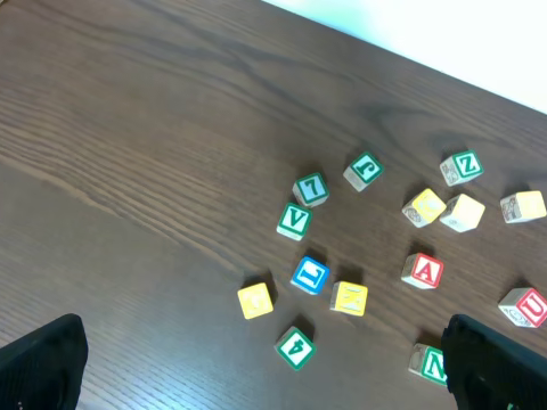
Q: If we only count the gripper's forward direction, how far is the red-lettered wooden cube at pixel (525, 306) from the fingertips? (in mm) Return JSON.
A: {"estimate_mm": 230}
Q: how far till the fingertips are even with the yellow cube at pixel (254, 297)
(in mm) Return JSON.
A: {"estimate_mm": 230}
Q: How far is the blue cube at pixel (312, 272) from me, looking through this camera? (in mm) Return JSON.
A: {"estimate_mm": 389}
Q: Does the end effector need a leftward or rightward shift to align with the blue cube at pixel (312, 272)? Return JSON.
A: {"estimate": "right"}
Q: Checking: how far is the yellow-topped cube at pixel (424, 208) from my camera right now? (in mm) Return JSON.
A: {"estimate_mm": 410}
